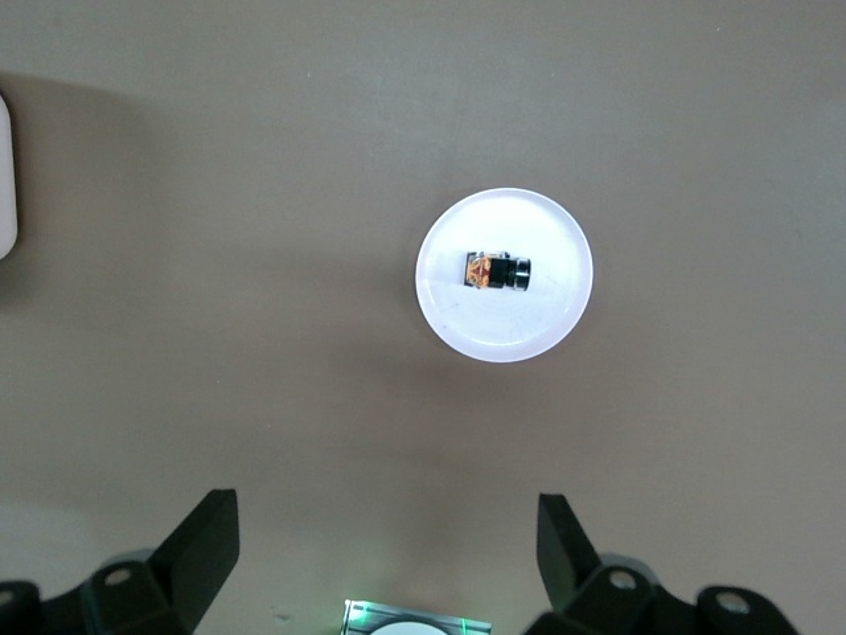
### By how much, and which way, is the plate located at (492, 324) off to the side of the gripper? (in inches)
3.5 to the right

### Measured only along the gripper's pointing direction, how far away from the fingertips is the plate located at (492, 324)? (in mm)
408

